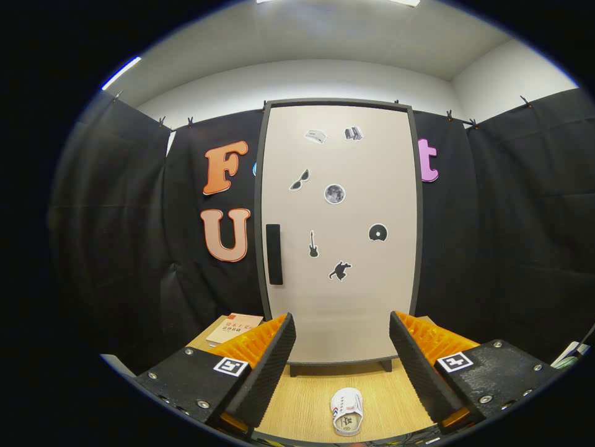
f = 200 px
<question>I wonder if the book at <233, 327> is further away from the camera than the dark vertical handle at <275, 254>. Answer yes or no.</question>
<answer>yes</answer>
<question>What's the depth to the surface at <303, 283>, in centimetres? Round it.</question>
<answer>44 cm</answer>
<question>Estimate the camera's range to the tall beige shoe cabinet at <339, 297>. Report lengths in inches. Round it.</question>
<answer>17 in</answer>
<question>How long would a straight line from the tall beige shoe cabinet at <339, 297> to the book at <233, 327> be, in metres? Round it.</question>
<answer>0.51 m</answer>
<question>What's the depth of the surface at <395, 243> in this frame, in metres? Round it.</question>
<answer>0.41 m</answer>
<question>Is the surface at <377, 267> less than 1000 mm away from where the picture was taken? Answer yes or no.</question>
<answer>yes</answer>
